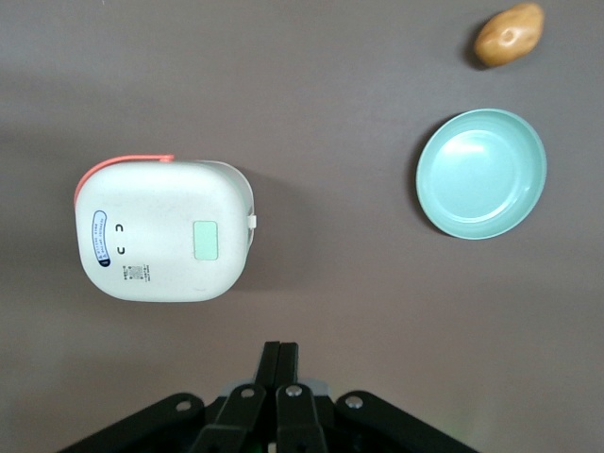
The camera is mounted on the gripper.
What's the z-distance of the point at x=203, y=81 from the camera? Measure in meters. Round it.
0.53m
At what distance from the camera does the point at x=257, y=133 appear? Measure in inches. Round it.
22in
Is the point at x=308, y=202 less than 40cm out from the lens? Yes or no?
No
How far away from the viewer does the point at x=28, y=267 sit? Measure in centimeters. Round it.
58cm
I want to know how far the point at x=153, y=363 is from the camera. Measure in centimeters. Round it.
62cm
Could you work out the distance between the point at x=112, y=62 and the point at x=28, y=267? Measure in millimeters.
353mm
